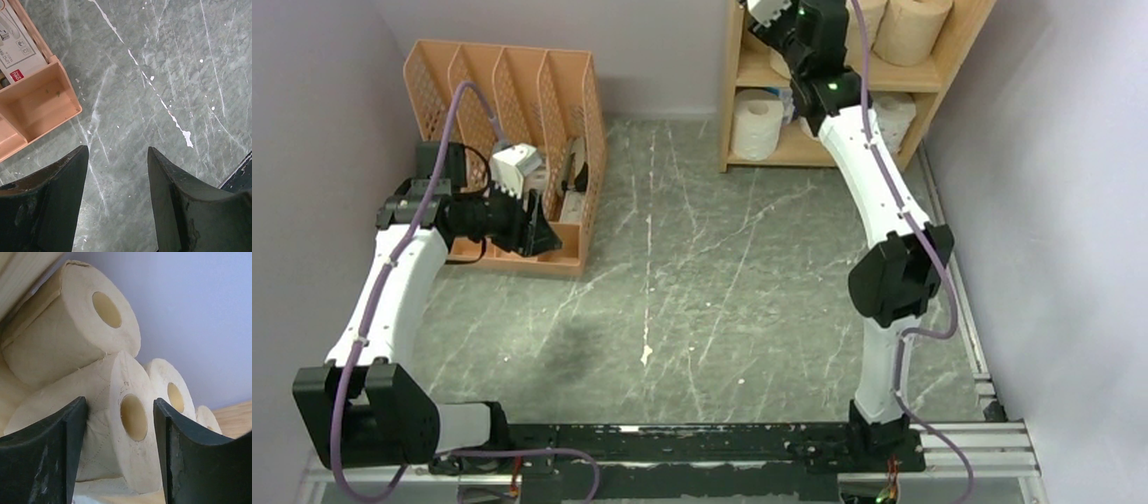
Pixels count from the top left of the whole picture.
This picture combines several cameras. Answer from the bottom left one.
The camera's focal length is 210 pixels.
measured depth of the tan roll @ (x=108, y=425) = 131 mm
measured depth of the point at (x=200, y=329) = 297 mm
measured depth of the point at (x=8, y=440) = 69 mm
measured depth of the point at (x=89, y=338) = 165 mm
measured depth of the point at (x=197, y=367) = 352 mm
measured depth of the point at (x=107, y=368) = 151 mm
